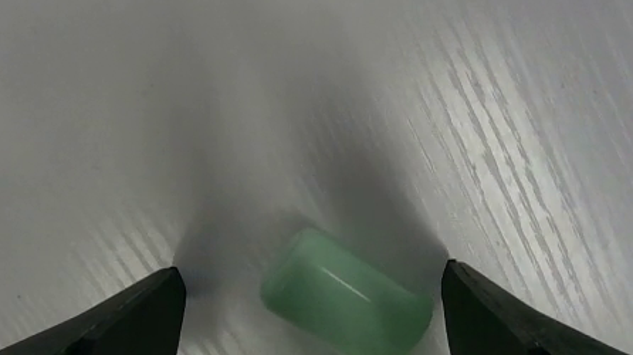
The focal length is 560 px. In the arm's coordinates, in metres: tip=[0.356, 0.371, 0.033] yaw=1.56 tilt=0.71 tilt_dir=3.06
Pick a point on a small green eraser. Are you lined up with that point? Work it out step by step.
Small green eraser: pixel (318, 287)
Going straight down, the gripper lands at: (312, 275)
Gap right in the picture ≈ 0.001 m
Gap up in the picture ≈ 0.000 m
Picture right, in the arm's axes = (cos(yaw), sin(yaw)) = (cos(1.56), sin(1.56)) = (0.011, 1.000)
Picture up, in the arm's axes = (-sin(yaw), cos(yaw)) = (-1.000, 0.011)
Move = gap right × picture right + gap up × picture up = 0.001 × (0.011, 1.000) + 0.000 × (-1.000, 0.011) = (0.000, 0.001) m
Target = tip + move = (0.356, 0.371) + (0.000, 0.001) = (0.356, 0.372) m
Length of the move = √(0.000² + 0.001²) = 0.001 m
Lined up (within 0.02 m)? 0.001 < 0.02, so yes
